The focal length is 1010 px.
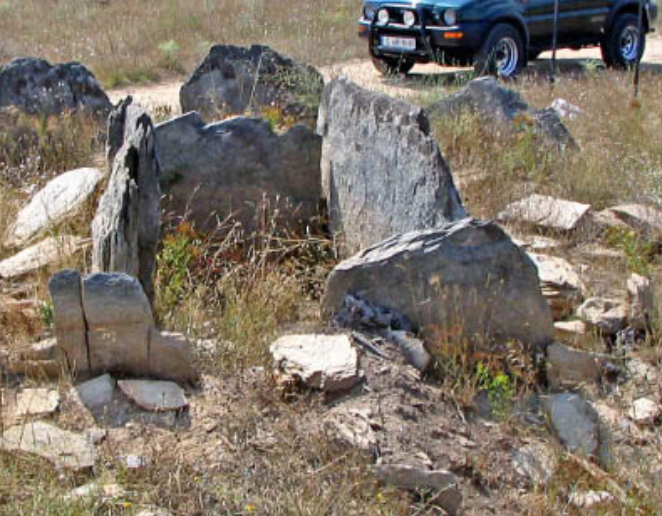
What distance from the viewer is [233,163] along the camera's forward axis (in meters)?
6.70

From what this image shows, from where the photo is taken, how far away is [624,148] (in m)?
8.47

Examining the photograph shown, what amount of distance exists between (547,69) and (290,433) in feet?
37.2

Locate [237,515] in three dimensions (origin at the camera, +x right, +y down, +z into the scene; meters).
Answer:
(-0.34, 0.93, 3.71)

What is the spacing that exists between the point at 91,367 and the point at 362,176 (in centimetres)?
236

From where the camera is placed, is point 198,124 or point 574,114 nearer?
point 198,124

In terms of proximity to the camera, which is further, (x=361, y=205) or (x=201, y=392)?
(x=361, y=205)

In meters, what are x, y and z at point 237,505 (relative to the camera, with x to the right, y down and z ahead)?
(-0.35, 0.91, 3.76)

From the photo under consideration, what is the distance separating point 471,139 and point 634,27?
7.70 metres

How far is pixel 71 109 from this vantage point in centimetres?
838

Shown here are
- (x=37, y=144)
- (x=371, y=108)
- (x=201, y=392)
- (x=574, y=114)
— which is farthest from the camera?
(x=574, y=114)

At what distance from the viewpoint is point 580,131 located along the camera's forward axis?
9.11 meters

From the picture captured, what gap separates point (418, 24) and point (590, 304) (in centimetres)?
793

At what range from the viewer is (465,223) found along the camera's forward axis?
16.3ft

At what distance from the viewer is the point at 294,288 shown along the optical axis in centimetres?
563

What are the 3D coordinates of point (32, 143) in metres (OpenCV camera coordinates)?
(-2.36, -0.91, 7.84)

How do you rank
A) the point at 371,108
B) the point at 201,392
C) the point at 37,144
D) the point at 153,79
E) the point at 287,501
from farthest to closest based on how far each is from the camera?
the point at 153,79 → the point at 37,144 → the point at 371,108 → the point at 201,392 → the point at 287,501

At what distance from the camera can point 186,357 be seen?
456 cm

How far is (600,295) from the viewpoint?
225 inches

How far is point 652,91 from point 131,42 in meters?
7.86

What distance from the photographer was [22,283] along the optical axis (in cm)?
551

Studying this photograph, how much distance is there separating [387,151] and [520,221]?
115 cm
